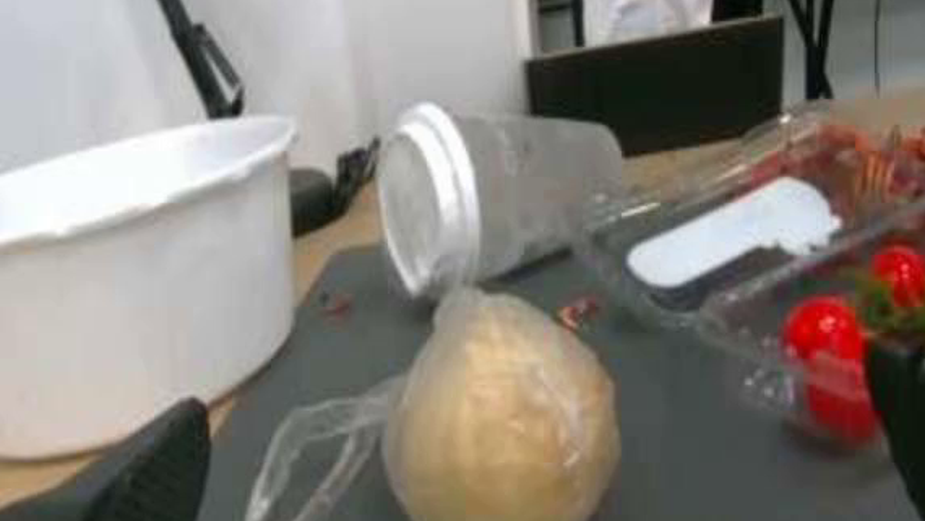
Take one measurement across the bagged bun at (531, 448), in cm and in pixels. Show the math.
True span ≈ 7.3 cm
Edges: (404, 390), (607, 484)
Apparent span = sqrt((607 - 404)^2 + (484 - 390)^2) = 224 px
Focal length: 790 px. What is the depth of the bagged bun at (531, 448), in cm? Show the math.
Depth = focal length * true span / apparent span = 790 * 7.3 / 224 = 25.7 cm
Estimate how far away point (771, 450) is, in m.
0.299
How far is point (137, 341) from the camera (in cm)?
38.0
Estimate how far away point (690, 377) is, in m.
0.357
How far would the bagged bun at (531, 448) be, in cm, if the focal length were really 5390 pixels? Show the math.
Depth = focal length * true span / apparent span = 5390 * 7.3 / 224 = 175.7 cm
